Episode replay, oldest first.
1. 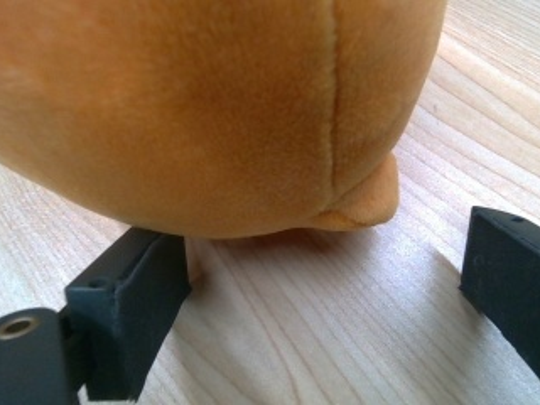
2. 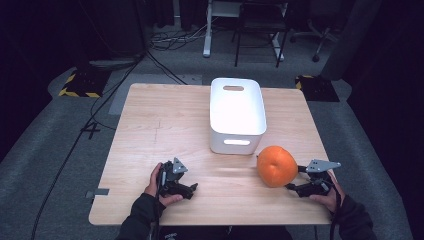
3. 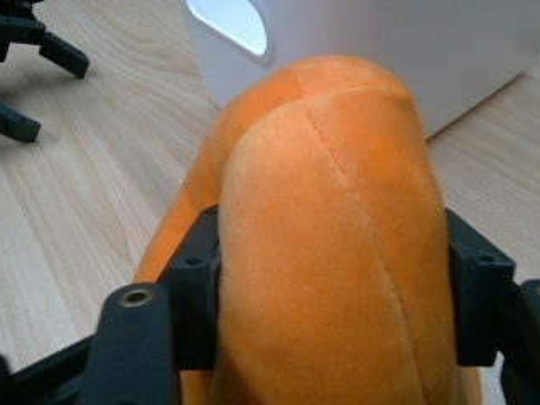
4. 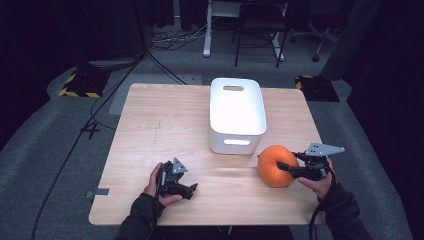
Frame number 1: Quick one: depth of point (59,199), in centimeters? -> Depth: 11.9 cm.
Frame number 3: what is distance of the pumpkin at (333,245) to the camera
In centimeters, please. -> Around 6.5 cm.
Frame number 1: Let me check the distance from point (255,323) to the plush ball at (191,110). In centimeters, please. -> About 6.7 cm.
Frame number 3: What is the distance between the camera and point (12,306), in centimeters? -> It's roughly 20.6 cm from the lens.
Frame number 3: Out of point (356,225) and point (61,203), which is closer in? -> That's point (356,225).
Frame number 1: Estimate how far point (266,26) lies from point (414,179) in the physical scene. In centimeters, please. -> Best guess: 8.7 cm.
